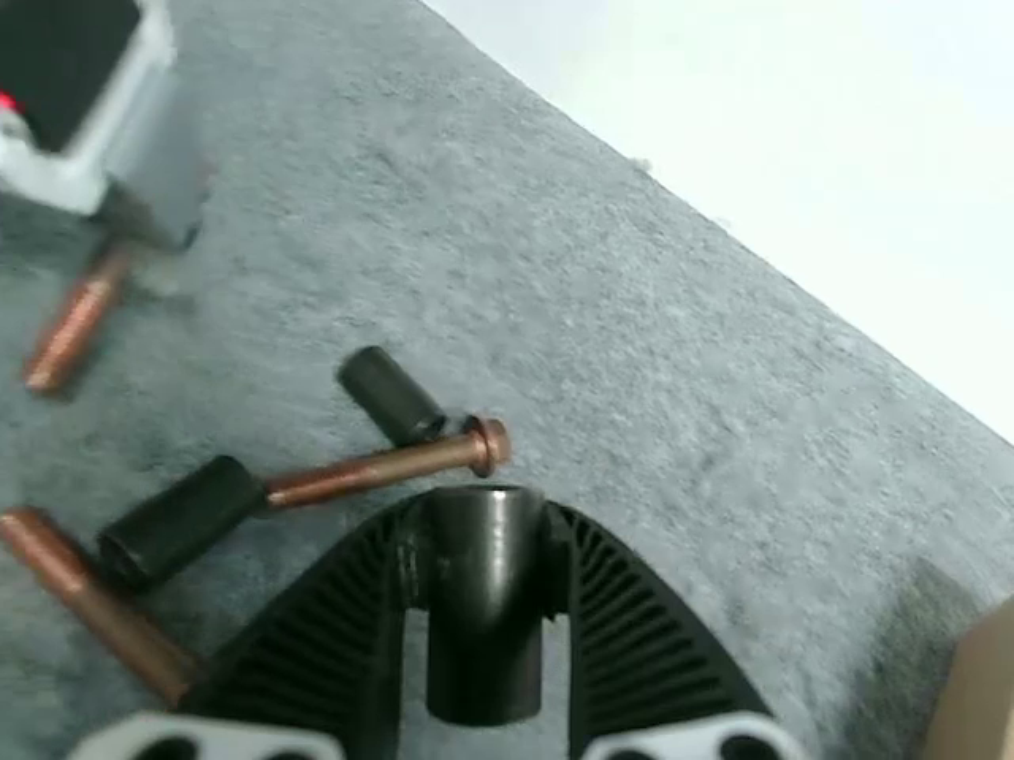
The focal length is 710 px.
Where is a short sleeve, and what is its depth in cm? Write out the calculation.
Location: (388, 393)
Opposite edges: (353, 353), (430, 440)
Size in the image = sqrt((430 - 353)**2 + (440 - 353)**2) = 116 px
True size ~ 3.7 cm
Distance = focal length * true size / size in the image = 710 * 3.7 / 116 = 22.6 cm
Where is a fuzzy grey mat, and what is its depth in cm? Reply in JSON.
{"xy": [634, 317], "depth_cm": 33.0}
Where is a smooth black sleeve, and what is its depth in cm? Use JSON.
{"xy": [476, 610], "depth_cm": 11.4}
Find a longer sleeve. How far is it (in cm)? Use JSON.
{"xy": [178, 520], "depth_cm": 16.7}
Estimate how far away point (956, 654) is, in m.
0.252
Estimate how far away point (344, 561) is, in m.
0.103
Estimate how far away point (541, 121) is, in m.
0.446
